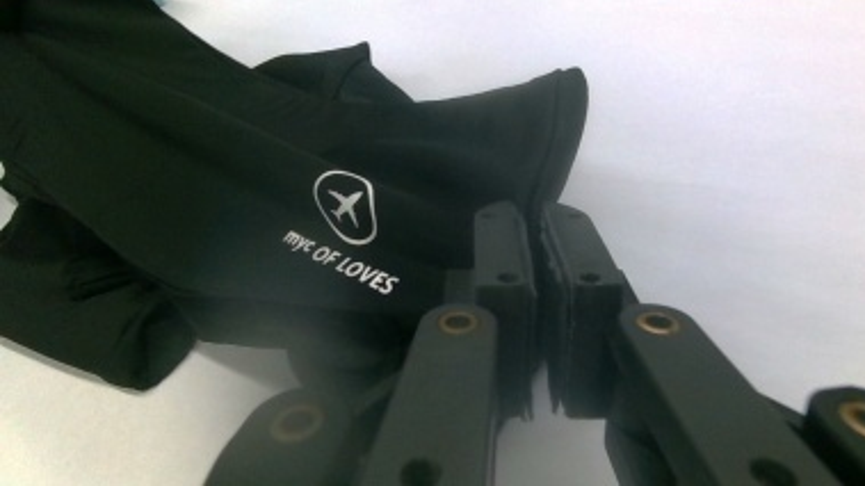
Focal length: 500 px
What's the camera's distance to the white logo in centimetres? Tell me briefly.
I'd say 16.2 centimetres.

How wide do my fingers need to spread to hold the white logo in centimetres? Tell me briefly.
It measures about 1.8 centimetres.

